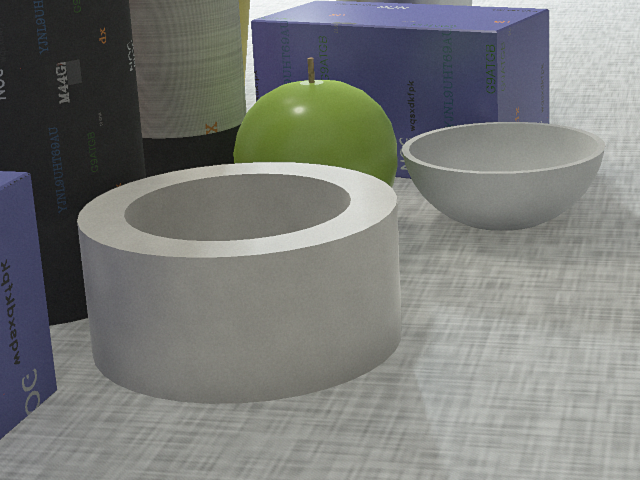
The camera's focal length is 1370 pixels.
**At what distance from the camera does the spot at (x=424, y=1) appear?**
Roughly 741 mm.

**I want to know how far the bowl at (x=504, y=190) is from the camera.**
About 542 mm.

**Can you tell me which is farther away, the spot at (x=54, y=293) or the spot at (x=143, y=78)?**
I think the spot at (x=143, y=78).

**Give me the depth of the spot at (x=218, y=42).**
583 mm from the camera.

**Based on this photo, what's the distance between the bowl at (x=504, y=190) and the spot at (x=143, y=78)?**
The distance is about 160 mm.

